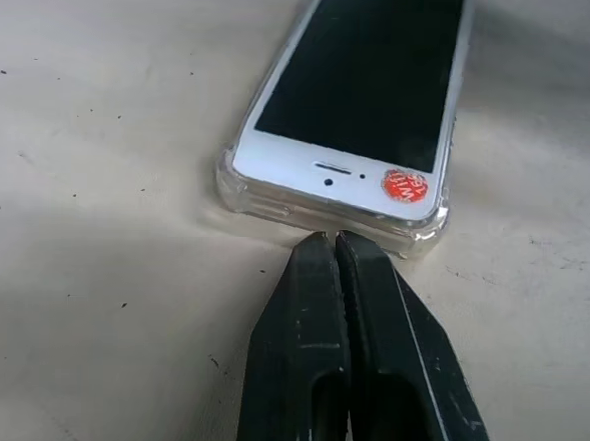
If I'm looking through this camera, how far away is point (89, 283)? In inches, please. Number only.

3.6

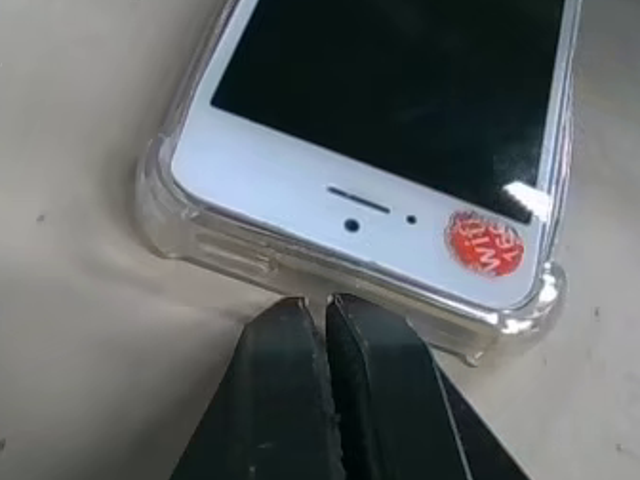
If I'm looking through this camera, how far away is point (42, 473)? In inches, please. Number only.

3.3

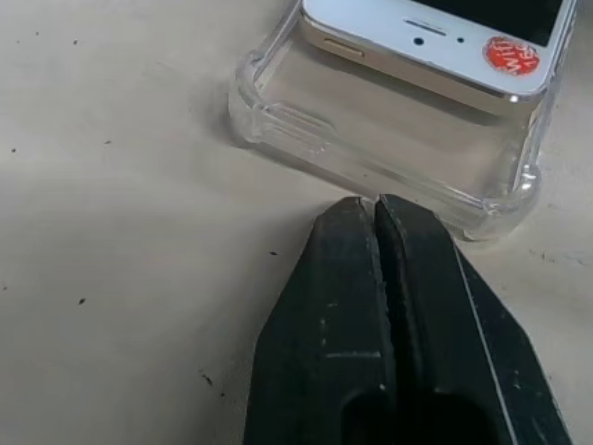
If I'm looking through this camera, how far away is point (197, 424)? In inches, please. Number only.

3.2

